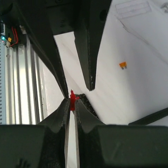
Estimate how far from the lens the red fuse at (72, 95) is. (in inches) around 5.6in
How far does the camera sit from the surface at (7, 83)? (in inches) around 16.2in
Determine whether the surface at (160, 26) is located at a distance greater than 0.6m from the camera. no
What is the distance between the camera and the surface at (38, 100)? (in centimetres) around 39.2cm
